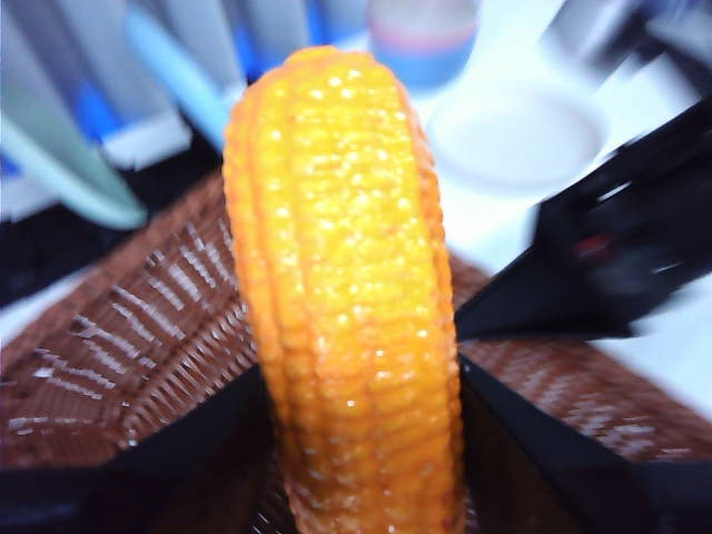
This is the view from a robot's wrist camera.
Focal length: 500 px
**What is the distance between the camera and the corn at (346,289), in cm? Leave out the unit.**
9.5

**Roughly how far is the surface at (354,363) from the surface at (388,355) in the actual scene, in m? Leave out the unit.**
0.007

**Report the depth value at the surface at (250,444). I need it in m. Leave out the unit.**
0.102

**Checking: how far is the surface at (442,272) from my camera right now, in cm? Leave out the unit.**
10.5

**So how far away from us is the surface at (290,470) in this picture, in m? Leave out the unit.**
0.110

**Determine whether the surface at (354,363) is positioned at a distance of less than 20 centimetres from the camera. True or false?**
true

